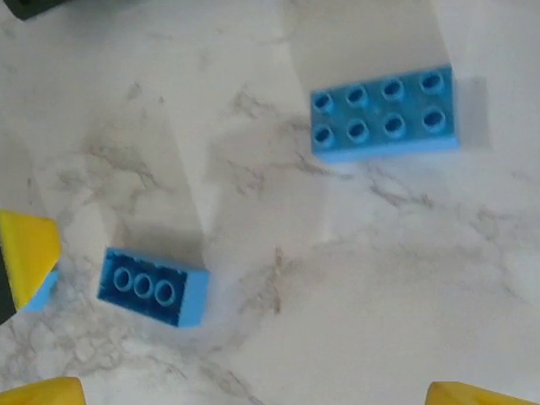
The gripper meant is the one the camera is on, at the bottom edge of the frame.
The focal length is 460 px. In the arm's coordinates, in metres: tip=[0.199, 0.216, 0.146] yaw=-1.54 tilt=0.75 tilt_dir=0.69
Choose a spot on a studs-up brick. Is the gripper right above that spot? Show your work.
Studs-up brick: at (384, 114)
Where the gripper would land: (404, 343)
Error right in the picture ≈ 0.001 m
Error up in the picture ≈ 0.100 m
Picture right, in the arm's axes = (cos(yaw), sin(yaw)) = (cos(-1.54), sin(-1.54)) = (0.031, -1.000)
Picture up, in the arm's axes = (-sin(yaw), cos(yaw)) = (1.000, 0.031)
Move = error right * picture right + error up * picture up = 0.001 * (0.031, -1.000) + 0.100 * (1.000, 0.031) = (0.100, 0.002) m
New position = tip + move = (0.199, 0.216) + (0.100, 0.002) = (0.299, 0.218) m
Length of the move = sqrt(0.100^2 + 0.002^2) = 0.100 m
Lined up (within 0.02 m)? 0.100 >= 0.02, so no
